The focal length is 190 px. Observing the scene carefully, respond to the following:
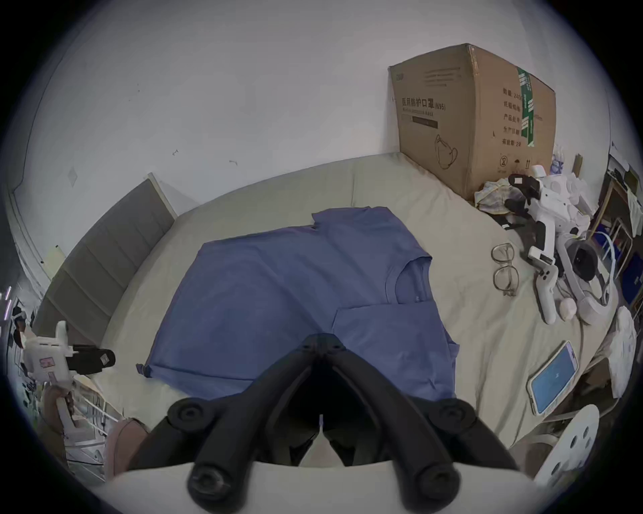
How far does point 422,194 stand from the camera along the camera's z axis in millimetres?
533

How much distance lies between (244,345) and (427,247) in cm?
42.5

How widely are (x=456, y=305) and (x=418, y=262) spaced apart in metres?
0.117

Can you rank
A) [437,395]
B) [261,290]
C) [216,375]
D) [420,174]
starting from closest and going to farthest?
[437,395] < [216,375] < [261,290] < [420,174]

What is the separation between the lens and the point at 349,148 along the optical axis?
0.906 metres

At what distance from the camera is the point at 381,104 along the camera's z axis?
0.735m

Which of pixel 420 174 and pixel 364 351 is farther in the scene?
pixel 420 174

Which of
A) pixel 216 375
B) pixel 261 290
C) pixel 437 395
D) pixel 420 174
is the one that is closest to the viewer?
pixel 437 395

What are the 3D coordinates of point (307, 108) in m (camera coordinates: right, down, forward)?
(-0.068, -0.734, 0.751)

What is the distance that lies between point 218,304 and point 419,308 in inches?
16.58

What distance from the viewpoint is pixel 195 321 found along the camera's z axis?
372 millimetres

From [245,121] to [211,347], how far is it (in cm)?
99.8

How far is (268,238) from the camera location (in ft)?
1.753

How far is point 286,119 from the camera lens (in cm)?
78.3

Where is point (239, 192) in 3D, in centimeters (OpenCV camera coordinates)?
(-44.5, -35.2, 94.2)

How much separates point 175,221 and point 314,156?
0.991 m

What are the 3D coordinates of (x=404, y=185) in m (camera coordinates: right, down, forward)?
(0.288, -0.249, 0.592)

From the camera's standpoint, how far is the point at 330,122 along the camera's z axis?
806 mm

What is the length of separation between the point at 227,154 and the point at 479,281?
3.892 ft

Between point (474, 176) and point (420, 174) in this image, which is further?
point (420, 174)

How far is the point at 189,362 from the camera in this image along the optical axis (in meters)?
0.294

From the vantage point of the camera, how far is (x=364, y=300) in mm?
326

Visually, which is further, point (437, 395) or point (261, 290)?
point (261, 290)
